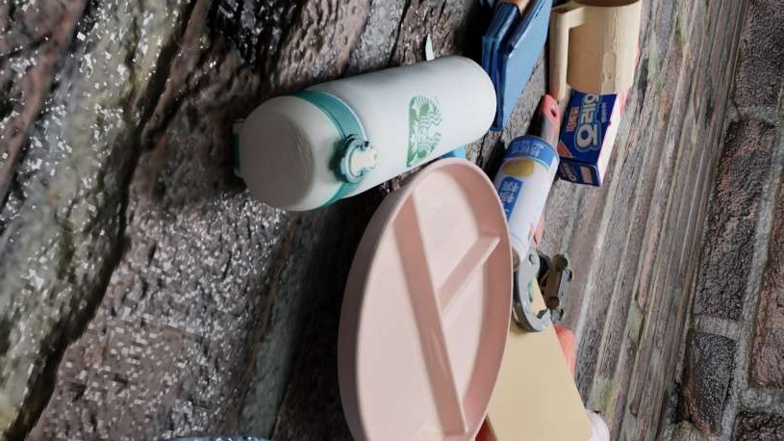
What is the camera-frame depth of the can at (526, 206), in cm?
82.2
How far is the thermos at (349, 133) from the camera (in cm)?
53.6
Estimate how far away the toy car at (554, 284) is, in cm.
105.8
